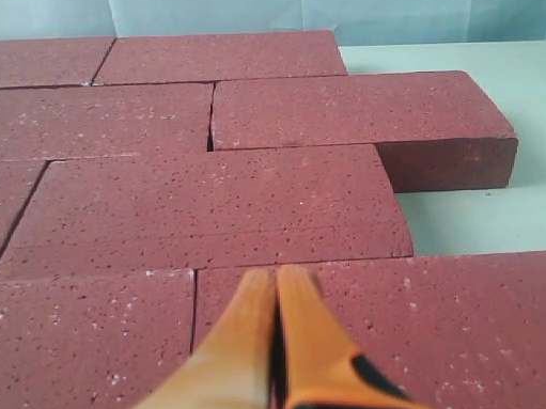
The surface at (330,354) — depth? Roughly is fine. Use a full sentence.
The surface at (330,354) appears at a camera distance of 8 centimeters.

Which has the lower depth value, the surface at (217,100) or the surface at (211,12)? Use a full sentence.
Looking at the surface at (217,100) and the surface at (211,12), what sits nearer the lens is the surface at (217,100).

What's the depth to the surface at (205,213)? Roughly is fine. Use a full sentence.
The picture puts the surface at (205,213) at a depth of 33 centimeters.

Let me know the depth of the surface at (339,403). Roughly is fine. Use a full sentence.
The z-distance from the camera to the surface at (339,403) is 7 centimeters.

